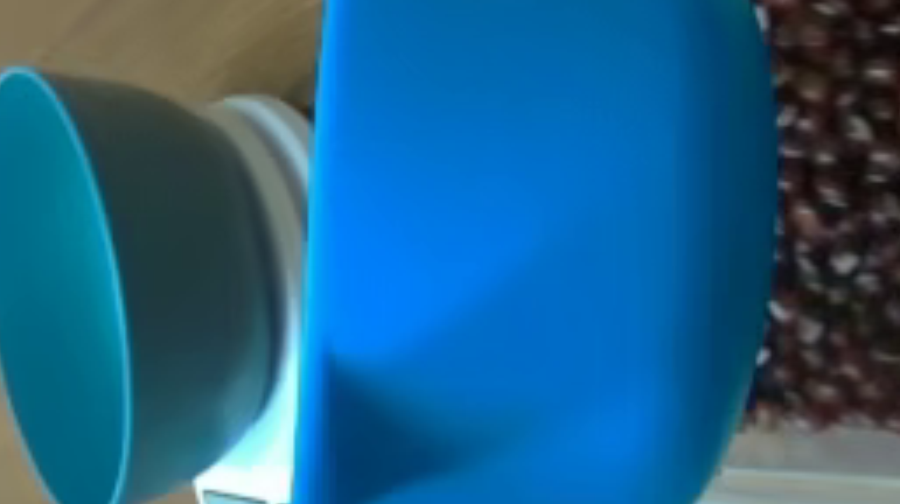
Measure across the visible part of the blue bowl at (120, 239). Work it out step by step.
True size ≈ 13.6 cm
Opposite edges: (87, 82), (168, 487)
Apparent size = √((168 − 87)² + (487 − 82)²) = 413 px
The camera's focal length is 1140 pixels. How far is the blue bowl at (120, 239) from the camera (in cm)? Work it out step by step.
Distance = focal length × true size / apparent size = 1140 × 13.6 / 413 = 37.5 cm
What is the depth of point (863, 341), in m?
0.198
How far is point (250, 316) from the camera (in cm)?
37.4
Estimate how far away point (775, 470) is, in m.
0.201
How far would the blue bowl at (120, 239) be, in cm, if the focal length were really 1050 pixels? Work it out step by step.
Distance = focal length × true size / apparent size = 1050 × 13.6 / 413 = 34.6 cm
